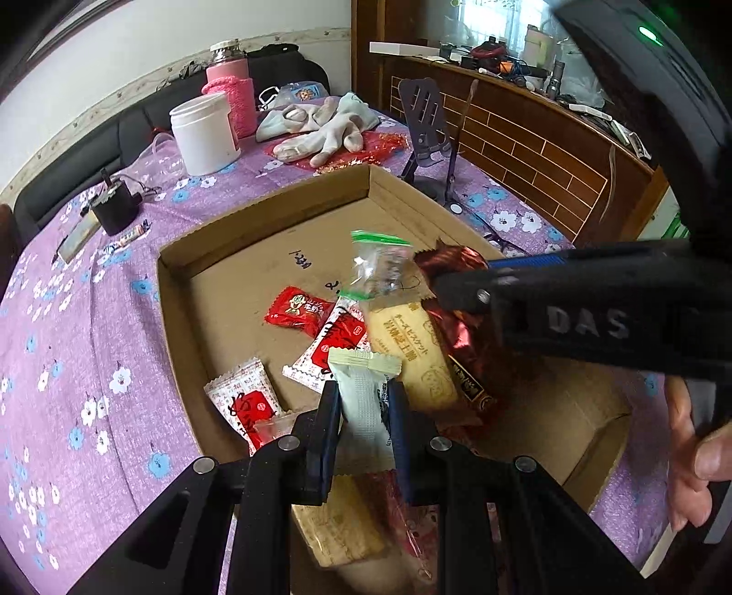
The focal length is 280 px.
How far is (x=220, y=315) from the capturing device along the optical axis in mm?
185

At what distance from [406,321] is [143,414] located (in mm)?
187

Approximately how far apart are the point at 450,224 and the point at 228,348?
18.2cm

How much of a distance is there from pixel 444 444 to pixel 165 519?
3.23 inches

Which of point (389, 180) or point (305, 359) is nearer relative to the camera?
point (305, 359)

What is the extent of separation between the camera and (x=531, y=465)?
6.2 centimetres

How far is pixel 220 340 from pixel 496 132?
902 millimetres

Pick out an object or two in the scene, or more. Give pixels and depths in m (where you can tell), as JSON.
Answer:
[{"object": "white sachet", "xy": [363, 412], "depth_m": 0.110}, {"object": "clear green-edged bag", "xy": [379, 265]}, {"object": "small red packet", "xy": [297, 311], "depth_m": 0.171}, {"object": "tan biscuit pack", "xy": [411, 352], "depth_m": 0.140}, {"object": "cardboard box", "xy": [274, 206], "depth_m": 0.213}]

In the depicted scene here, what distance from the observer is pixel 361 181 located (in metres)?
0.245

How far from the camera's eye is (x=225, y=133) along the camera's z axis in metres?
0.280

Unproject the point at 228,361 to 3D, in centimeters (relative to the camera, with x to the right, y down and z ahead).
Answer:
(-8.6, 3.0, 16.6)

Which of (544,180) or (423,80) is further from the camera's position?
(544,180)

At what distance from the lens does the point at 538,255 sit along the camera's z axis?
12.1 cm

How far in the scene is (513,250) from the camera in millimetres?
230

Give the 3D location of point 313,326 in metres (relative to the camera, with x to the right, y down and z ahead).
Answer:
(-0.029, 0.007, 0.168)

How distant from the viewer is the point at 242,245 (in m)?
0.217

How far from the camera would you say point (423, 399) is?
5.01 inches

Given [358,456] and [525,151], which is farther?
[525,151]
